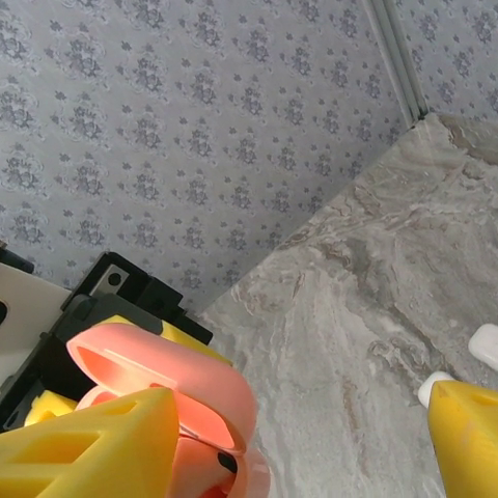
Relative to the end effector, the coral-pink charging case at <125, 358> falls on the left.
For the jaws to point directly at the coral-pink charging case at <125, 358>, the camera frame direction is up.
